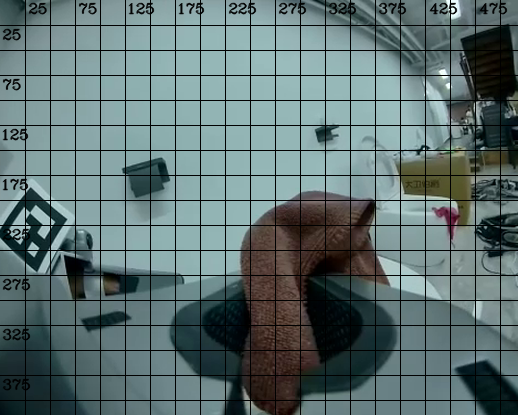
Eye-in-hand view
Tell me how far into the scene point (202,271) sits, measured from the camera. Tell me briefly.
86 centimeters, roughly.
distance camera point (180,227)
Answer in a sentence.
It's about 81 centimeters away.
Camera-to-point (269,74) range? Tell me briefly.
Approximately 90 centimeters.
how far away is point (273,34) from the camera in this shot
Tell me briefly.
Approximately 87 centimeters.
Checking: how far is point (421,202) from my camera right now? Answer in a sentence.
It's 85 centimeters away.
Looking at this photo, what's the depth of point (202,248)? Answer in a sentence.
Its depth is about 86 centimeters.
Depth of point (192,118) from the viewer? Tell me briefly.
Depth: 78 centimeters.
